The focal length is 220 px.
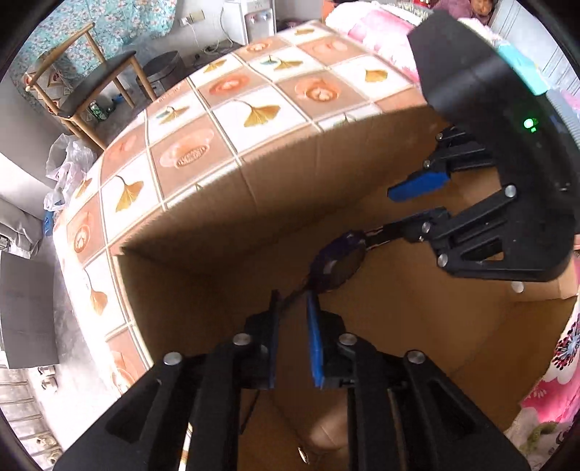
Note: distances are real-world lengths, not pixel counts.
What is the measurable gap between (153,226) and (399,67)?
16.20 inches

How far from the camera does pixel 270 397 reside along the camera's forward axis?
0.152 meters

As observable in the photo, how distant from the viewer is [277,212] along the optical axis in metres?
0.145

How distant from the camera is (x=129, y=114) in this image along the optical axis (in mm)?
849

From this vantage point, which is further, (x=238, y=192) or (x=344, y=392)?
(x=344, y=392)

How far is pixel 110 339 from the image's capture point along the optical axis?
16.8cm

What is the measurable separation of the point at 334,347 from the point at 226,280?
0.126 metres

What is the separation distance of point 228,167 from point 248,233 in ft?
0.337

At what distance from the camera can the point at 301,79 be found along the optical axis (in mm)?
254

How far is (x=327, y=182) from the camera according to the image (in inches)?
5.56

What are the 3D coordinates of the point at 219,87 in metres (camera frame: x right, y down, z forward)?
(-0.106, -0.233, 0.260)

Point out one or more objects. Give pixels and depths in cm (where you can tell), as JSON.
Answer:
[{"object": "wooden chair", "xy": [83, 76]}, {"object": "ginkgo-and-cup patterned cloth", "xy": [232, 94], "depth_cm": 25.1}, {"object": "white plastic bag", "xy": [65, 163]}, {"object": "brown cardboard box", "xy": [225, 210], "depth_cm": 11.4}, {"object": "dark purple watch", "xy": [339, 263]}]

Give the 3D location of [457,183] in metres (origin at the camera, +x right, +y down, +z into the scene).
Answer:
(0.191, -0.070, 0.196)

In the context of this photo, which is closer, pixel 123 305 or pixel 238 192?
pixel 238 192

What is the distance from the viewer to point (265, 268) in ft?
0.597

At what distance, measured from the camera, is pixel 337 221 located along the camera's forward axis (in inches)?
7.48

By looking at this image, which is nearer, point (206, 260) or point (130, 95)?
point (206, 260)

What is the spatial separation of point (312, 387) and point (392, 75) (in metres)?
0.416
